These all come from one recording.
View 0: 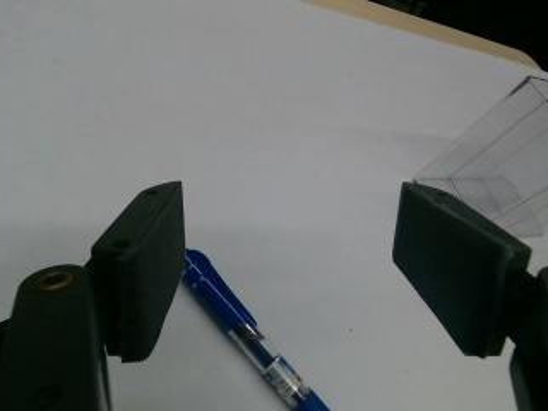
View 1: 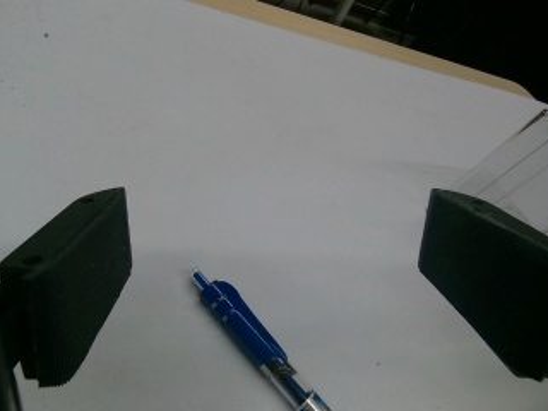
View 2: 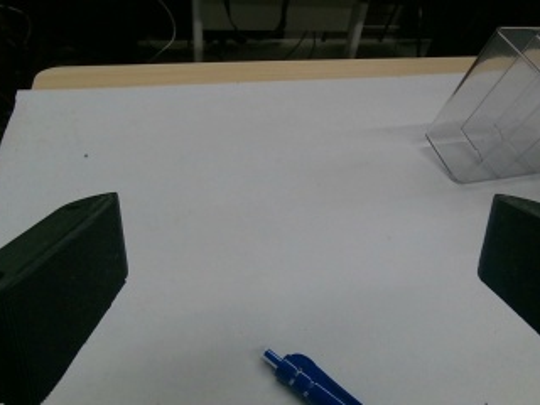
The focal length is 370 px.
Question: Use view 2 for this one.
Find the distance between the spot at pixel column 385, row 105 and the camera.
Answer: 384 mm

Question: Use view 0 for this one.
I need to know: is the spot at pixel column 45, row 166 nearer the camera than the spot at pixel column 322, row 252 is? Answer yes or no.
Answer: yes

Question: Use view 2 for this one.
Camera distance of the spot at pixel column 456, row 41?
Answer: 1266 mm

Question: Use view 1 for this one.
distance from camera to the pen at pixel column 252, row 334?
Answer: 173 mm

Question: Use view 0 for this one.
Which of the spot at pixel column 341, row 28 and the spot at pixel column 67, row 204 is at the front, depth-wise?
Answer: the spot at pixel column 67, row 204

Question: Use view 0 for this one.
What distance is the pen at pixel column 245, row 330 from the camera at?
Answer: 173 mm

